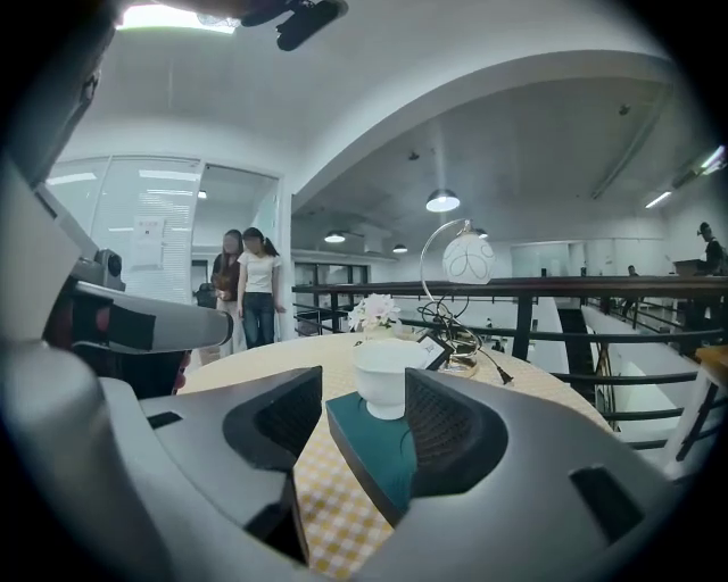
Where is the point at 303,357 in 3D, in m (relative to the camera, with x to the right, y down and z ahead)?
(-0.197, 0.220, 0.516)

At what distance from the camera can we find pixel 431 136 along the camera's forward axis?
1.909 meters

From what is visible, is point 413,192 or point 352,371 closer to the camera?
point 352,371

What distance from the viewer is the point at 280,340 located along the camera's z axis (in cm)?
185.3

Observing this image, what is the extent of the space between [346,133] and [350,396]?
71.64 inches

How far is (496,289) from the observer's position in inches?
23.76

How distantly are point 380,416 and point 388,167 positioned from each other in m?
3.377

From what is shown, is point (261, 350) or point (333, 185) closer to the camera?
point (261, 350)

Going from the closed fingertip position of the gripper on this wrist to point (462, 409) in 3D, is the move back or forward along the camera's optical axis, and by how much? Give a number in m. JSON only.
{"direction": "back", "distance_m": 0.056}

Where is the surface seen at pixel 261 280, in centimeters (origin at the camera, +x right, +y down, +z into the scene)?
(-108.4, -9.3, 165.4)

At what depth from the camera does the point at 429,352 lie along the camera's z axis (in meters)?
0.424

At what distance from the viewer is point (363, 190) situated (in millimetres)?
3344

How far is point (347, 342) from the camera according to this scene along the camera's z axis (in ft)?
2.135

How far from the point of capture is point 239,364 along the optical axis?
44.2 cm

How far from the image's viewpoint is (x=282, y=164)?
172.6 centimetres

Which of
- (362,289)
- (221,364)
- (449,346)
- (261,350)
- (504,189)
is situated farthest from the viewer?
(504,189)

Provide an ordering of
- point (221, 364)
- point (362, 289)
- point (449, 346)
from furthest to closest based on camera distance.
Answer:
point (362, 289) > point (221, 364) > point (449, 346)

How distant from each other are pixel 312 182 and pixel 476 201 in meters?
3.735

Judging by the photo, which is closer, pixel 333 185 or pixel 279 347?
pixel 279 347

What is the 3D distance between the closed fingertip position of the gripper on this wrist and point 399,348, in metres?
0.144

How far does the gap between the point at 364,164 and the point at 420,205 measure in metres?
1.868

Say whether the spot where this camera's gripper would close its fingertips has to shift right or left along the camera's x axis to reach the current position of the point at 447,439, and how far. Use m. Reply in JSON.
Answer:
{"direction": "right", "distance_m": 0.042}

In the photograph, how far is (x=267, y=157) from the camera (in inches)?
62.84

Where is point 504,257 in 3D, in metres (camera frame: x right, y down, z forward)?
(4.008, -0.907, 4.127)

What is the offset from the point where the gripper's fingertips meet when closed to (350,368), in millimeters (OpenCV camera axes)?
(-30, 165, 340)

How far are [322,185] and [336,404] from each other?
205.2cm

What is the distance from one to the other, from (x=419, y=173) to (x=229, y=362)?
11.828ft
